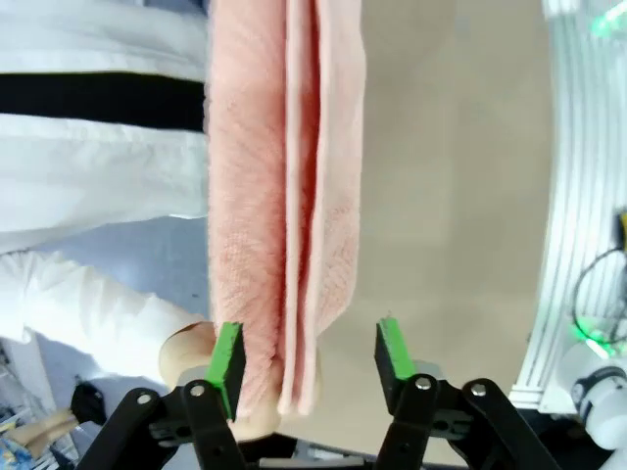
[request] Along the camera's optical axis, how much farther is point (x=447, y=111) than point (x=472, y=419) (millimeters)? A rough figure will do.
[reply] 403 millimetres
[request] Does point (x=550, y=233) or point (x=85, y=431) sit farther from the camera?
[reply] point (x=85, y=431)
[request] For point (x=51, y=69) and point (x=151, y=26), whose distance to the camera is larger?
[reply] point (x=151, y=26)
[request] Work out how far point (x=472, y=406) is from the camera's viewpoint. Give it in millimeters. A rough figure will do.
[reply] 90 millimetres
